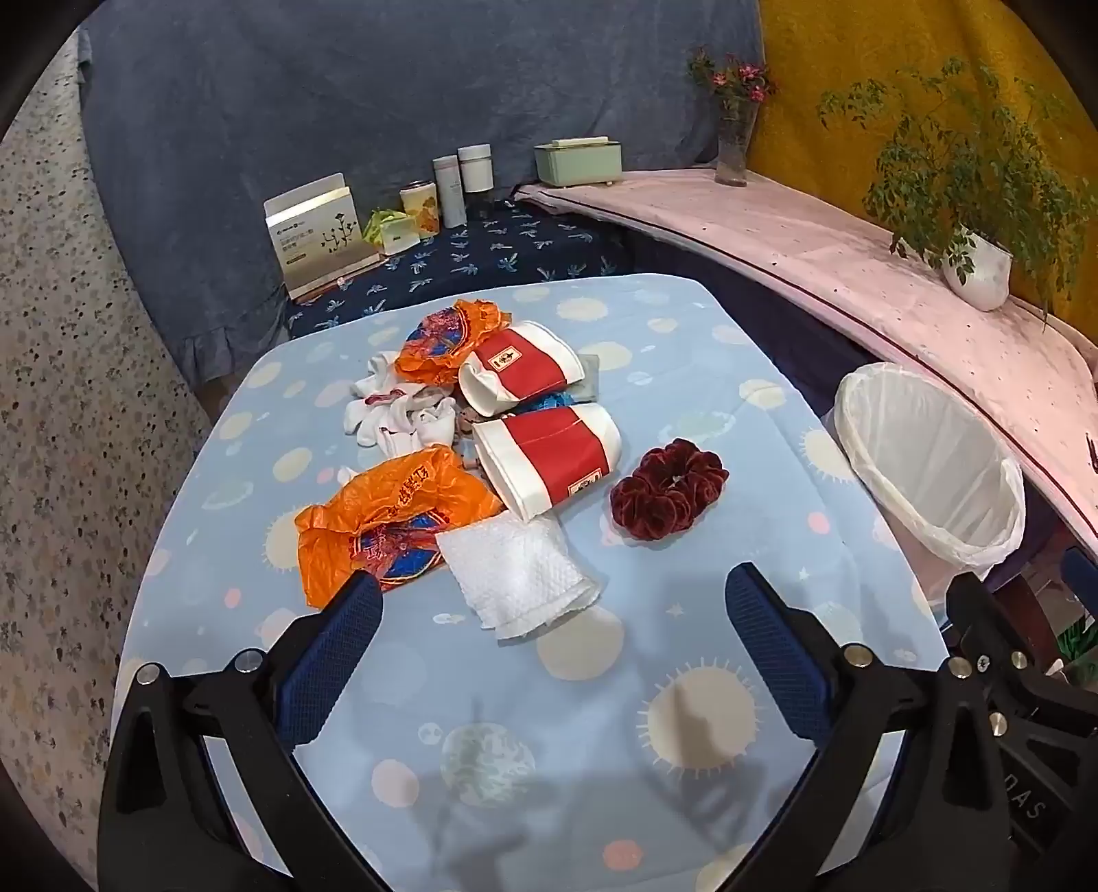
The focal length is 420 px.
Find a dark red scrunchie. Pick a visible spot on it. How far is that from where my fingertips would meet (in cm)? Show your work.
Where the fingertips would meet: at (549, 555), depth ≈ 13.1 cm
Dark red scrunchie: at (676, 481), depth ≈ 28.4 cm
Forward = object depth - fingertip depth = 28.4 - 13.1 = 15.3 cm
Right of the fingertips ≈ 8.8 cm
Down from the fingertips ≈ -1.0 cm
Straight-line distance = sqrt(forward^2 + right^2 + down^2) = sqrt(15.3^2 + 8.8^2 + (-1.0)^2) = 17.7 cm
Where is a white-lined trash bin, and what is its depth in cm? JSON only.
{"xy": [897, 413], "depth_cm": 37.9}
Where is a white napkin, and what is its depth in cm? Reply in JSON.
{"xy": [516, 574], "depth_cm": 23.3}
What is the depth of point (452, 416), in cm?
31.7
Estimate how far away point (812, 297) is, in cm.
45.7
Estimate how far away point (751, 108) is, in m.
0.809
